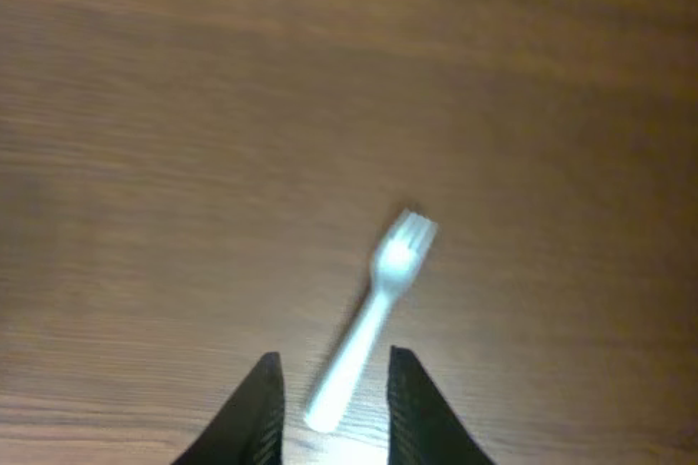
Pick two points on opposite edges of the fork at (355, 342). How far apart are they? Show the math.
Real span ≈ 16.0 cm
Edge pixels: (313, 428), (419, 217)
Span in pixels = sqrt((419 - 313)^2 + (428 - 217)^2) = 236 px
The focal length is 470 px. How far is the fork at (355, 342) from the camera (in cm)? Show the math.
Distance from the camera = focal length * real span / span in pixels = 470 * 16.0 / 236 = 31.9 cm
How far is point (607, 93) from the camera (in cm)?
32.3
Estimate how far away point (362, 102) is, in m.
0.302
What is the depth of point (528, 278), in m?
0.326
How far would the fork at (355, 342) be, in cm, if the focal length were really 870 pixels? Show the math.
Distance from the camera = focal length * real span / span in pixels = 870 * 16.0 / 236 = 59.0 cm
